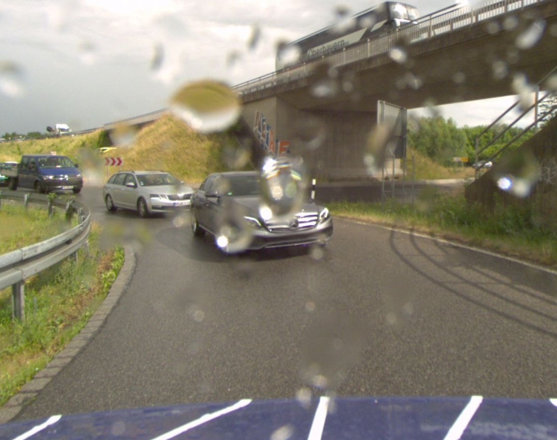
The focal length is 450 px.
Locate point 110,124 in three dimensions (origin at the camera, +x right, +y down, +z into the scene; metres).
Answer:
(-28.09, -16.54, 78.77)

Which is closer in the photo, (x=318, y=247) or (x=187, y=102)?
(x=318, y=247)

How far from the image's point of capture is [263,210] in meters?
7.85

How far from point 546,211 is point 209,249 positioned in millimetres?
6963

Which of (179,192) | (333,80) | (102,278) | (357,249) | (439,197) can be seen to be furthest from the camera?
(333,80)

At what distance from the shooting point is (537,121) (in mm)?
9192

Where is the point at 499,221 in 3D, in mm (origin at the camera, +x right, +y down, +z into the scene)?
(5130, 28, 9911)

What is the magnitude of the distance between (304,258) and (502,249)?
3438 mm

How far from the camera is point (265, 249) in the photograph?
721 centimetres

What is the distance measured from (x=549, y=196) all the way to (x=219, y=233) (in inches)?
260

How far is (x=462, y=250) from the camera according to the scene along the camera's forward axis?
26.0ft

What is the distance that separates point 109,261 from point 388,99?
20.6 m

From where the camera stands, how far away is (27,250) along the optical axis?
10.1 meters

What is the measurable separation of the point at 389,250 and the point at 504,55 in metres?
11.6

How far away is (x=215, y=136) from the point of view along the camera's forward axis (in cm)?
3323

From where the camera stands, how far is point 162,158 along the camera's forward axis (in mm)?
32364

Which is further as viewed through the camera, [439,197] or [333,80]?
[333,80]

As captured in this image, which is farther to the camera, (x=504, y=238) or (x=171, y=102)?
(x=171, y=102)

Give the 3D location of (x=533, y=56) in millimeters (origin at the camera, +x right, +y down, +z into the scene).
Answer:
(9132, -5781, 14645)

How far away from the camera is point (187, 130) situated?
112ft

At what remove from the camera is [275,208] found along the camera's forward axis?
772cm

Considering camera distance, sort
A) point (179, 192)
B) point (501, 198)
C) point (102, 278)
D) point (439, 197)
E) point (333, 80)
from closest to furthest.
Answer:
point (102, 278) → point (501, 198) → point (439, 197) → point (179, 192) → point (333, 80)

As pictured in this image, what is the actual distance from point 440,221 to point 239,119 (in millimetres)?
23510
